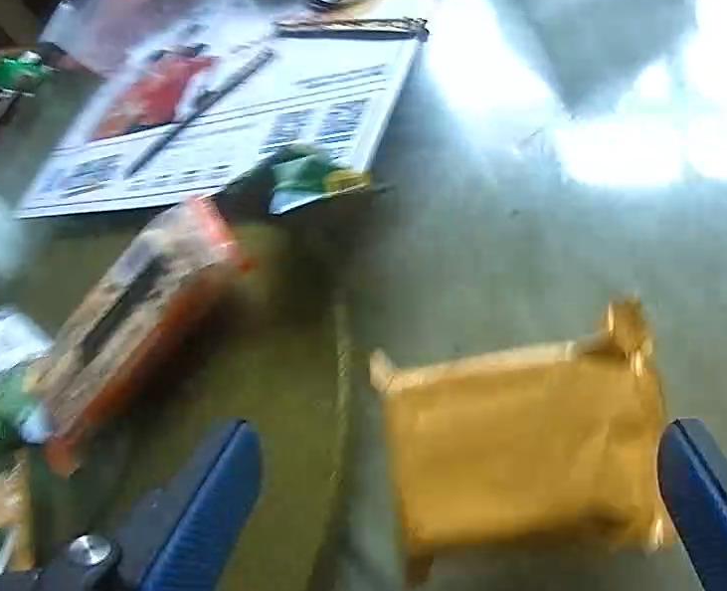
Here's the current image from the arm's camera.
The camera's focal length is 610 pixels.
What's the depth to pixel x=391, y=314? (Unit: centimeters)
22 cm.
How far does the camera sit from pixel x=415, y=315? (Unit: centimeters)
22 cm.
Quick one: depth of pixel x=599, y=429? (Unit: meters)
0.13 m.
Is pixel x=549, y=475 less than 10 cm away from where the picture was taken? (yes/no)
No.
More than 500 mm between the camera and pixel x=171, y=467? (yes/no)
No.
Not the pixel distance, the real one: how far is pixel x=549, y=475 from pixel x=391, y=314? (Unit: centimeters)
10 cm.
